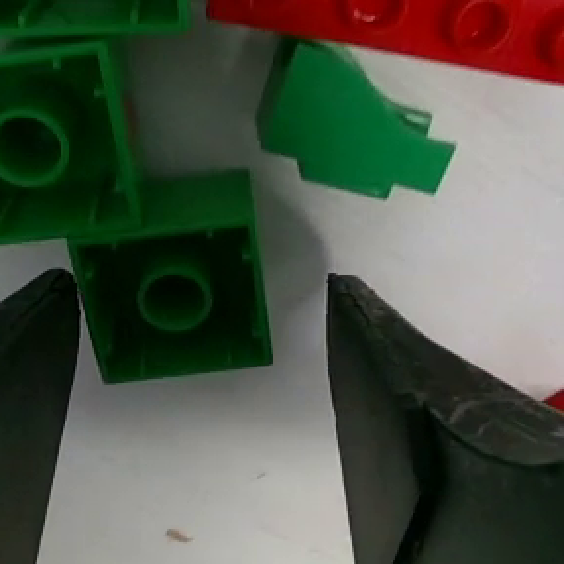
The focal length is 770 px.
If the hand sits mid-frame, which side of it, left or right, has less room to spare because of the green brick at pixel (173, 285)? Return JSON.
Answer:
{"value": "left"}
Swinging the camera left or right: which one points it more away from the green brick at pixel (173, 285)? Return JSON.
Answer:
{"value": "right"}
